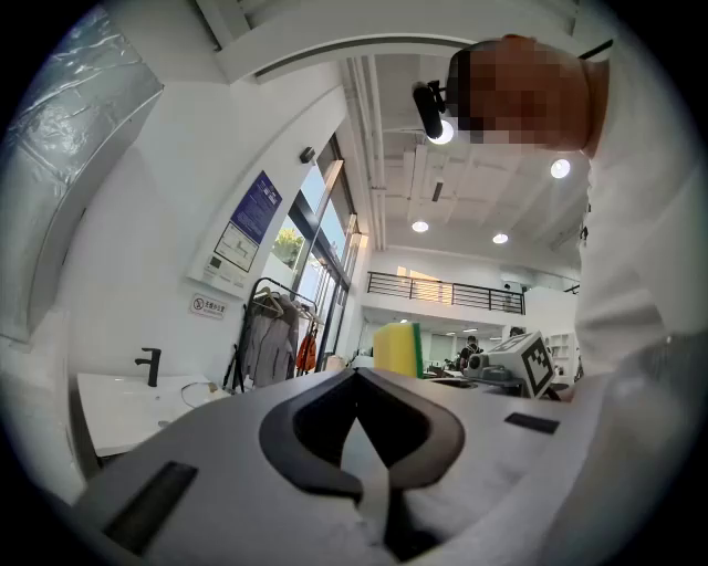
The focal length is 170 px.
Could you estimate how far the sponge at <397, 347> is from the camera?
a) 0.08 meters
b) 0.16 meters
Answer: b
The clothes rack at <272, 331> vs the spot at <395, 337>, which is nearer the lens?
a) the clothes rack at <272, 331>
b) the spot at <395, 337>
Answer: b
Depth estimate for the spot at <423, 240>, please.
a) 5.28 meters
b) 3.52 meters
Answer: a
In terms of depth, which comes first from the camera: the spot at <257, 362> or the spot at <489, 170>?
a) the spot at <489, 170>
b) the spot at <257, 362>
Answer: b
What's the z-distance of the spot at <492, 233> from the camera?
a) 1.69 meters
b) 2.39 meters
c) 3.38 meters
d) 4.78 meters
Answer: d
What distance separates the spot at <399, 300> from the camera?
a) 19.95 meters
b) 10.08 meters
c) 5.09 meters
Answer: c
